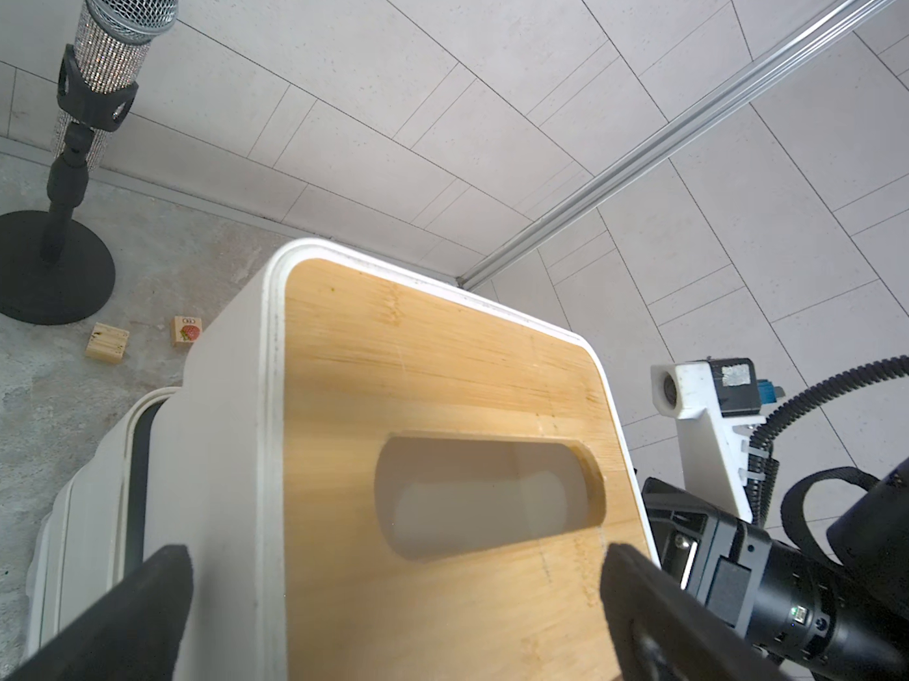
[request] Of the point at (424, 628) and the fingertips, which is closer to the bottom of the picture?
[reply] The point at (424, 628).
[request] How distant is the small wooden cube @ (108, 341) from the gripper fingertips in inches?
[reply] 16.9 in.
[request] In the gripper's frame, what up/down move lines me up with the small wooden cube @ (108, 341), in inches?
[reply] 4.9 in down.
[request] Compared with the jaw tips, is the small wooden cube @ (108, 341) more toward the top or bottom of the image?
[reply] Top.
